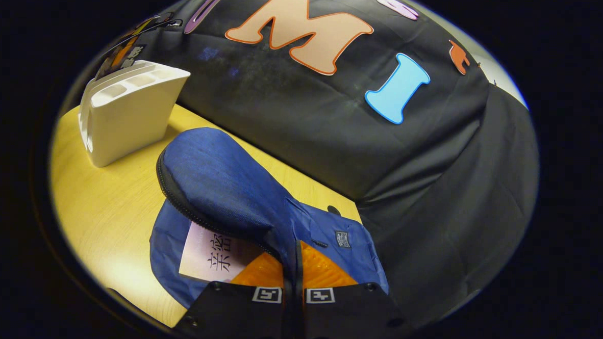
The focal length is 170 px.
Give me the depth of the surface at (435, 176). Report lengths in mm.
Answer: Looks like 563 mm.
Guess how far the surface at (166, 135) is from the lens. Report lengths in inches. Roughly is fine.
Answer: 12 in or so.
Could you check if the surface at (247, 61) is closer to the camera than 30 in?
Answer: Yes.
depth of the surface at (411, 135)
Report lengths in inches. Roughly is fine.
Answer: Depth: 19 in.
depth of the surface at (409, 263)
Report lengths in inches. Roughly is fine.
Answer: The depth is 21 in.
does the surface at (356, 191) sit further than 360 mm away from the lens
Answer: Yes.
